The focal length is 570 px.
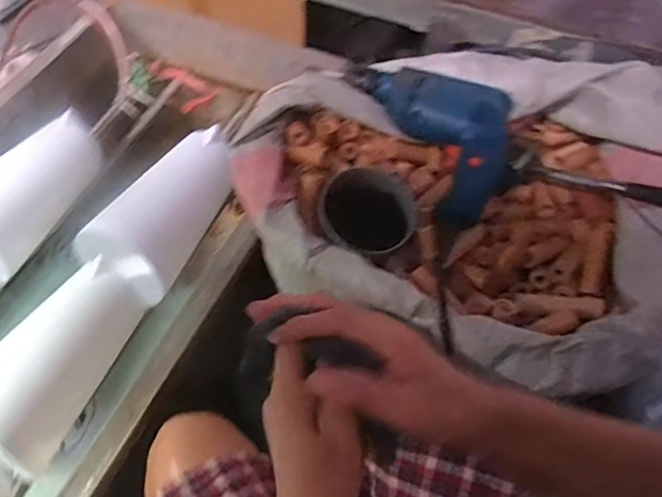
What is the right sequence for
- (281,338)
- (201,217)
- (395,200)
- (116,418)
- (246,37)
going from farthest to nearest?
(246,37) → (201,217) → (395,200) → (116,418) → (281,338)

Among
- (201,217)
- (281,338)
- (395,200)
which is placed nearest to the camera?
(281,338)

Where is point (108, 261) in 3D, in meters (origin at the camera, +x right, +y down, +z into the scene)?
(-0.261, 0.015, 0.634)

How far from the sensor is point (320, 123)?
70.3 cm

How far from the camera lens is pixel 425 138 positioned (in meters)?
0.72

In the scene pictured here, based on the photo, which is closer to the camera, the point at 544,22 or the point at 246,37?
the point at 544,22

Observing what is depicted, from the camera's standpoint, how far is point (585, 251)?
2.266ft

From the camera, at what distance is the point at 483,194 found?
68.7 cm

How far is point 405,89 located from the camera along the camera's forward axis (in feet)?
2.37

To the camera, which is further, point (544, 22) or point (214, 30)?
point (214, 30)

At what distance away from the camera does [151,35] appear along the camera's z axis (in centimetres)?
95.7

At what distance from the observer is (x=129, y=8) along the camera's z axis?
0.94 meters

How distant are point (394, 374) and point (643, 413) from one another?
410 millimetres

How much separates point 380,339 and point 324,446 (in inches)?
2.80

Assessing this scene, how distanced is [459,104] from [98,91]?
0.55m

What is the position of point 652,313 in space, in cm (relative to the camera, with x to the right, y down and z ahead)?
(27.9, 6.0, 56.9)

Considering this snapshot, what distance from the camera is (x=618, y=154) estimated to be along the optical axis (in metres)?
0.70

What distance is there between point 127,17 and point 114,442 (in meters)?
0.73

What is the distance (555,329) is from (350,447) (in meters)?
0.35

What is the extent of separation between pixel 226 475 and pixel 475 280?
13.28 inches

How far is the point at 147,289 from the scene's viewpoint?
647 mm

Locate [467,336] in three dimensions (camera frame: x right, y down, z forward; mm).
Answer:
(125, 85, 578)
